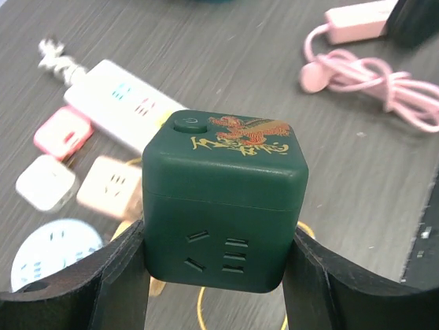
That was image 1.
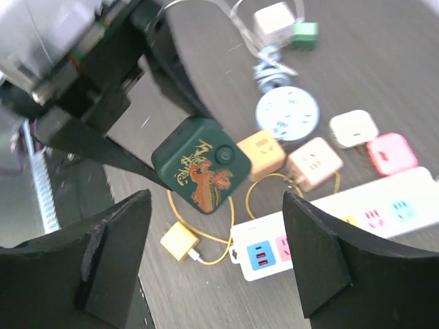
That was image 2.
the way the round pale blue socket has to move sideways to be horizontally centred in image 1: right.
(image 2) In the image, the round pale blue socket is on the right.
